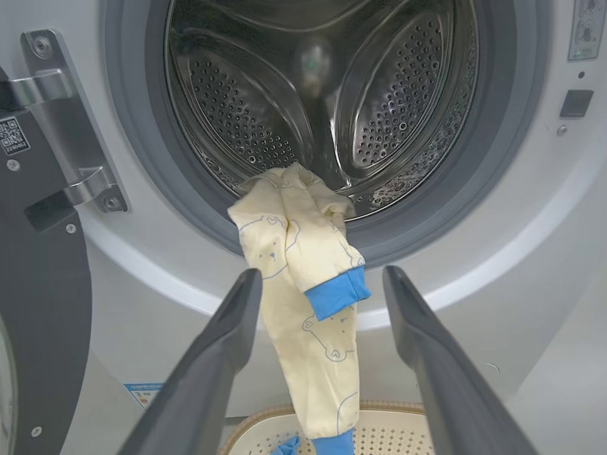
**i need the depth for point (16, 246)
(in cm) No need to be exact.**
17 centimetres

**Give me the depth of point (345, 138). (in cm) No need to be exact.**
53 centimetres

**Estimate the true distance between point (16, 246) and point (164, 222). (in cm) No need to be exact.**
10 centimetres

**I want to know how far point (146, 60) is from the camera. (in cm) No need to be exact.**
20 centimetres

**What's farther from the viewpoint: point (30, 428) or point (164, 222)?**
point (164, 222)

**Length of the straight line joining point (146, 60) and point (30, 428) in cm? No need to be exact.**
24 centimetres

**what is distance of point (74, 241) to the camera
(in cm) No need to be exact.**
21 centimetres

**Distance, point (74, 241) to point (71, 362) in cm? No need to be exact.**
8 centimetres

